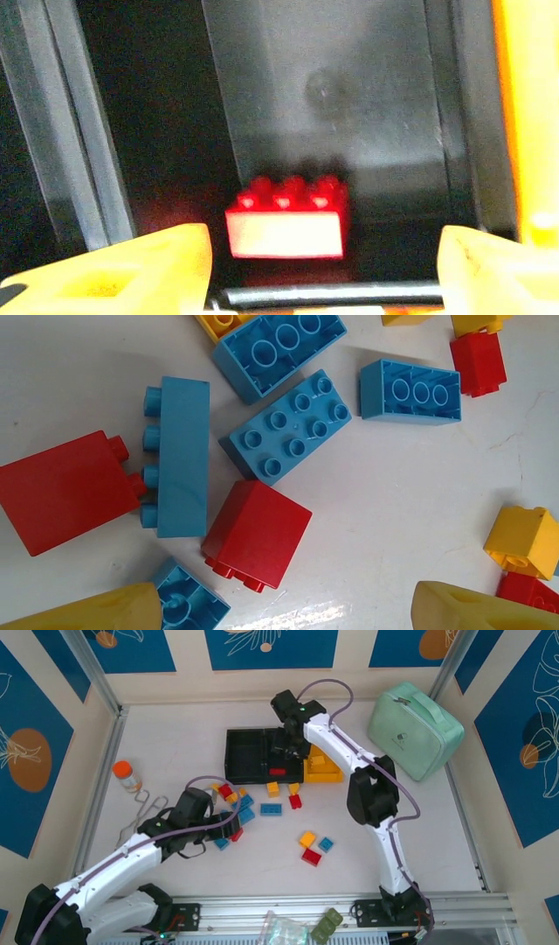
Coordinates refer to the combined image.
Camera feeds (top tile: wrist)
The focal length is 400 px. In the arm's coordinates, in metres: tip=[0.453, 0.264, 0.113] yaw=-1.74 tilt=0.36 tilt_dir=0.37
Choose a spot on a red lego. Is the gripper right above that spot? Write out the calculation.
Red lego: pixel (288, 219)
Where the gripper would land: (361, 145)
Gap right in the image ≈ -0.026 m
Gap up in the image ≈ -0.025 m
Image right, in the arm's axes = (cos(yaw), sin(yaw)) = (cos(-1.74), sin(-1.74)) = (-0.168, -0.986)
Image up, in the arm's axes = (-sin(yaw), cos(yaw)) = (0.986, -0.168)
Move = gap right * image right + gap up * image up = -0.026 * (-0.168, -0.986) + (-0.025) * (0.986, -0.168) = (-0.020, 0.030) m
New position = tip + move = (0.453, 0.264) + (-0.020, 0.030) = (0.433, 0.294) m
Distance to move = sqrt((-0.020)^2 + 0.030^2) = 0.036 m
Lined up (within 0.02 m)? 0.036 >= 0.02, so no
